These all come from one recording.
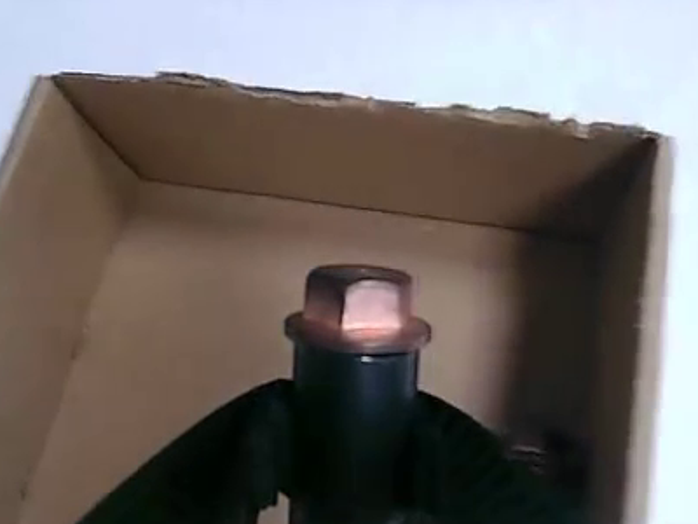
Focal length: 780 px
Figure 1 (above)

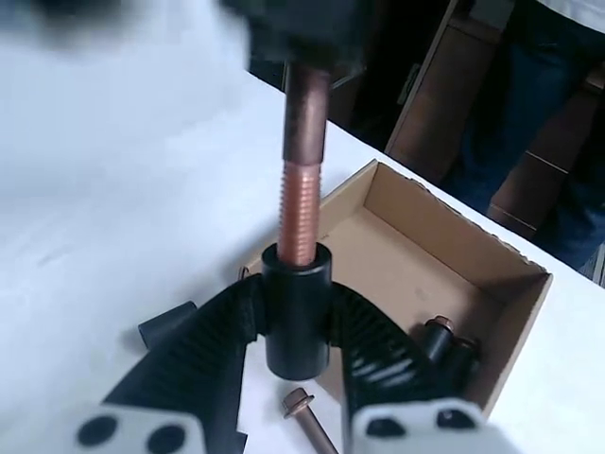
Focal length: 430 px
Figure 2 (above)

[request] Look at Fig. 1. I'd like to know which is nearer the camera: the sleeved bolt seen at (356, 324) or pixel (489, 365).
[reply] the sleeved bolt seen at (356, 324)
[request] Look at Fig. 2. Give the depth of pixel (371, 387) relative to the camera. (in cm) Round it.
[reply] about 9 cm
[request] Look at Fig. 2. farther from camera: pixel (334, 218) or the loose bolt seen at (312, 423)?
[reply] pixel (334, 218)
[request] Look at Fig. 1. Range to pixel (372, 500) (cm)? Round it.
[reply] about 12 cm
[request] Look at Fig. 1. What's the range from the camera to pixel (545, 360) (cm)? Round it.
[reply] about 21 cm
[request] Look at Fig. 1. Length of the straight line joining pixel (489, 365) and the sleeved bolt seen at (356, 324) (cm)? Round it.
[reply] about 10 cm
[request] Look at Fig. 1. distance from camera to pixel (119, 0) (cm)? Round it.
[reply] about 29 cm
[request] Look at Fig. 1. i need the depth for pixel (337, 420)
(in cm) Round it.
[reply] about 12 cm
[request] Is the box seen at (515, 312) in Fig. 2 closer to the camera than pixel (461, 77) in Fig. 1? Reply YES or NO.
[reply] NO
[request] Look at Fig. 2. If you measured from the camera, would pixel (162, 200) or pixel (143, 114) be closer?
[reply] pixel (162, 200)
